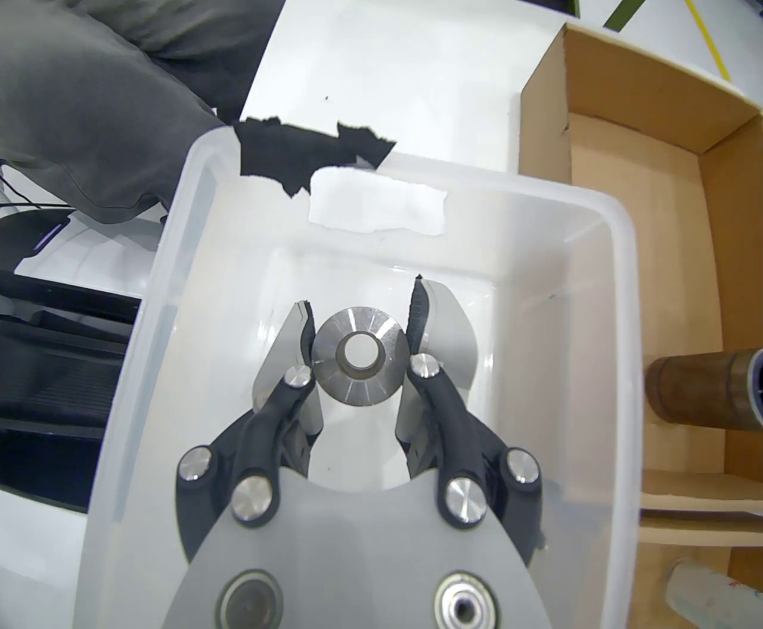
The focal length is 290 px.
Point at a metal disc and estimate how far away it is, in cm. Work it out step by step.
Location: (361, 376)
Edges: (348, 403), (372, 307)
Span in the image = sqrt((372 - 348)**2 + (403 - 307)**2) = 99 px
True span ~ 3.9 cm
Depth = focal length * true span / span in the image = 290 * 3.9 / 99 = 11.4 cm
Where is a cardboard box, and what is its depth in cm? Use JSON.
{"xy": [613, 118], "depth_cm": 24.9}
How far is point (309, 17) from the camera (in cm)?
26.7
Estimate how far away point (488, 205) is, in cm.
13.7
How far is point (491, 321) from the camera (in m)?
0.208
